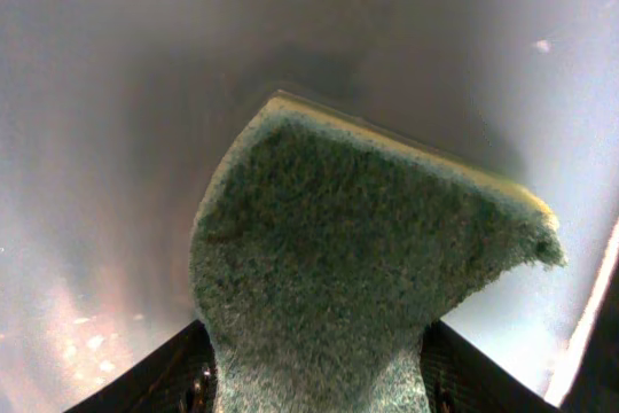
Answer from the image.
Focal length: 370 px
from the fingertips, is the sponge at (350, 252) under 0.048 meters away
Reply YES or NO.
YES

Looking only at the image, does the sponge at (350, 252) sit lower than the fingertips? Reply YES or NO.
NO

